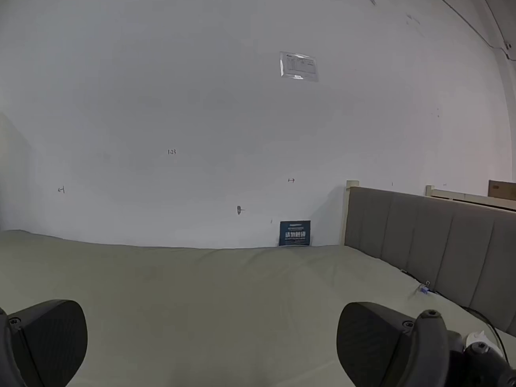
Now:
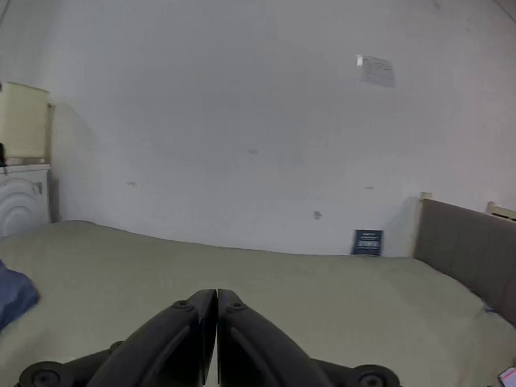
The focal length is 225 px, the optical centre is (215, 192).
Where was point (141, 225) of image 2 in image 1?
[72, 231]
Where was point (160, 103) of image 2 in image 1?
[86, 110]
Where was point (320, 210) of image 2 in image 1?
[242, 205]
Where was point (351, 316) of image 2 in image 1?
[264, 305]
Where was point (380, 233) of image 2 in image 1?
[307, 223]
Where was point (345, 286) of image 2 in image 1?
[265, 276]
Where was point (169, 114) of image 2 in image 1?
[93, 120]
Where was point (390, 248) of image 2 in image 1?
[318, 238]
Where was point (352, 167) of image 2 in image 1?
[272, 161]
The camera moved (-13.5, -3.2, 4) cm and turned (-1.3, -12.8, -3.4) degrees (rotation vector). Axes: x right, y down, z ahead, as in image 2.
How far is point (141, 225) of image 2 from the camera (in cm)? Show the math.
In image 1: (72, 231)
Lens distortion: too large to triangulate
Depth ≈ 119.1 cm
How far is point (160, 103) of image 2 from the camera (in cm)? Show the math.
In image 1: (86, 110)
Lens distortion: too large to triangulate
Depth ≈ 109.4 cm
